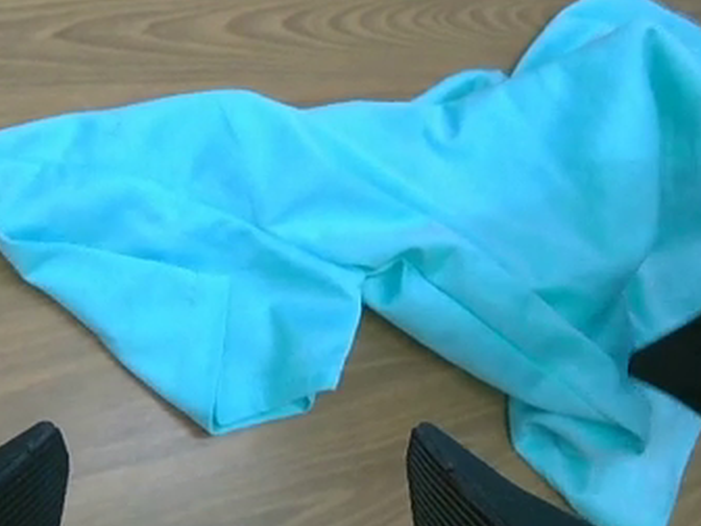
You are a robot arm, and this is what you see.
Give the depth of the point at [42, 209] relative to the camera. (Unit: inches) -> Somewhere near 12.8 in.
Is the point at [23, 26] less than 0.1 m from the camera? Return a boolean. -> false
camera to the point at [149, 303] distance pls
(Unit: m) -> Around 0.346 m.
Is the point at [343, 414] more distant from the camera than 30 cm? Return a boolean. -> true
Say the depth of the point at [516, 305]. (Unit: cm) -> Maybe 40.1 cm.
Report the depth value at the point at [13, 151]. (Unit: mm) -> It's roughly 323 mm from the lens.
